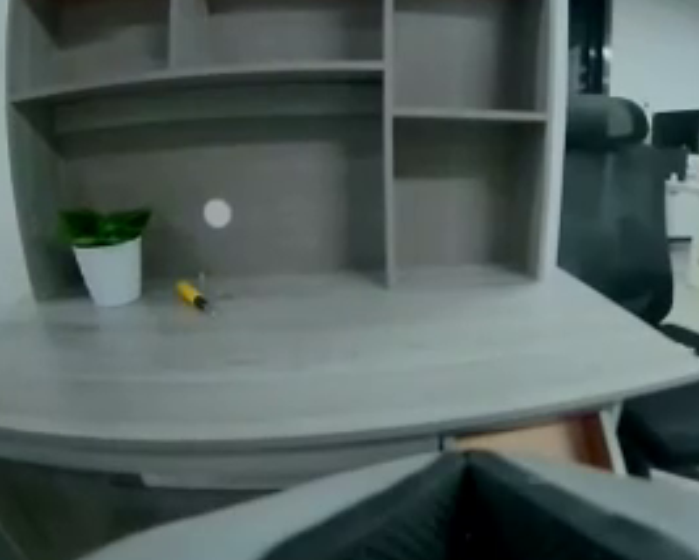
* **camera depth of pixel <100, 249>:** 57 cm
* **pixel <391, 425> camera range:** 32 cm
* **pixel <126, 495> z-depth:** 73 cm
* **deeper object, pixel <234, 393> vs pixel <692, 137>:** pixel <692, 137>
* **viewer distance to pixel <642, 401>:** 62 cm
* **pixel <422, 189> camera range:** 68 cm
